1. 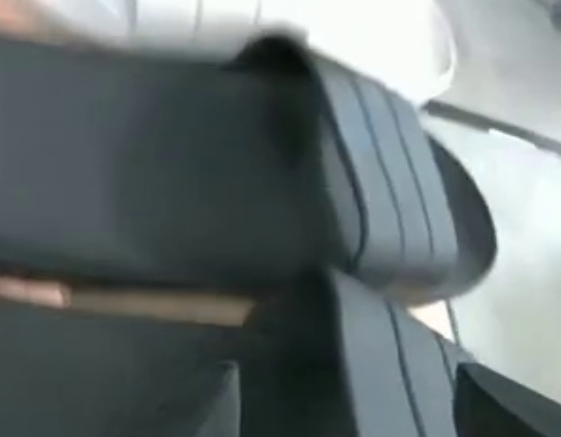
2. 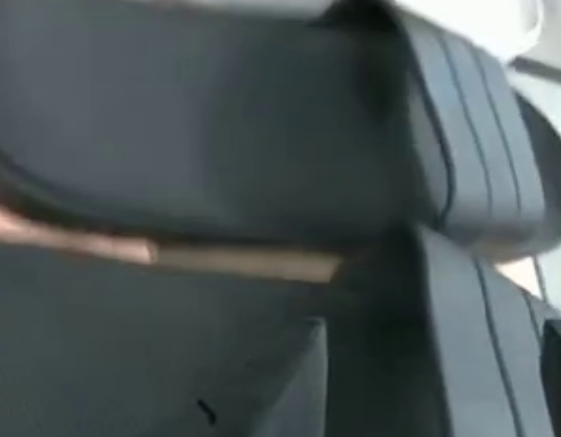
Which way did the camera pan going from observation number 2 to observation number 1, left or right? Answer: right
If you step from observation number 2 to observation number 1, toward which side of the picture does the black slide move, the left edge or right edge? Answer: left edge
